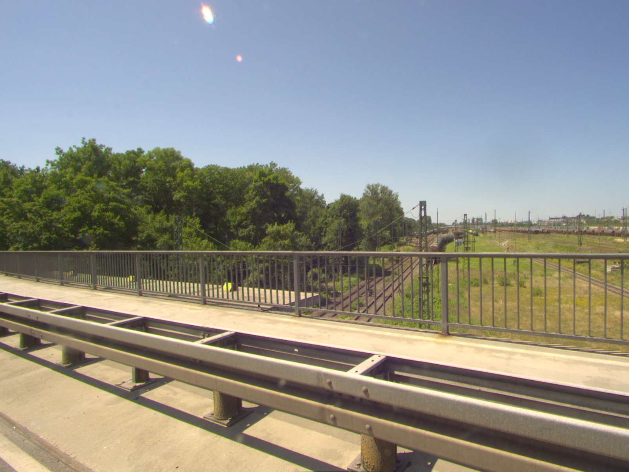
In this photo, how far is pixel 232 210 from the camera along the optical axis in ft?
231

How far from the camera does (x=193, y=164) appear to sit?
68.8m

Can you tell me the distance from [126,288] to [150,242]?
43361mm

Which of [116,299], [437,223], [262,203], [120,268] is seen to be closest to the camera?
[116,299]

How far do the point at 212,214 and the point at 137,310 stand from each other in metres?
71.1

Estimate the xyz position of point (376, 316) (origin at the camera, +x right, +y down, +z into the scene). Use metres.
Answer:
(7.18, 8.91, 43.98)

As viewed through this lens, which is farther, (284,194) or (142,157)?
(284,194)

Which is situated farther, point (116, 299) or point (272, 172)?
point (272, 172)

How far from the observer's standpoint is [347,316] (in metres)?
43.7

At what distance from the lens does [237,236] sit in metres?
69.8

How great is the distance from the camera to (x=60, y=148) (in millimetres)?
62760

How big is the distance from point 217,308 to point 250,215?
206ft

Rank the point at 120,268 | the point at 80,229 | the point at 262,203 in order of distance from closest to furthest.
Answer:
the point at 120,268 → the point at 80,229 → the point at 262,203

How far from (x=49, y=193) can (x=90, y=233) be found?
7810 millimetres

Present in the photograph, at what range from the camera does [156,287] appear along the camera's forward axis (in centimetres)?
990

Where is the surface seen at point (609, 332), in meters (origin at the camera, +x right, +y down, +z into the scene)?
(26.05, 8.16, 32.24)

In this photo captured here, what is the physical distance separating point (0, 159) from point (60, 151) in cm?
744

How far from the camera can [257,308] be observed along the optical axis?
687 centimetres

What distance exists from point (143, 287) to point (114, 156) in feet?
205

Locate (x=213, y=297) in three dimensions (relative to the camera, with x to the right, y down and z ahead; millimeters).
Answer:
(-1875, 1112, 7311)

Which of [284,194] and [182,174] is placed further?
[284,194]

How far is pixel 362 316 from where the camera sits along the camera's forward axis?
44423 mm

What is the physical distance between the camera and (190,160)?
6851 centimetres
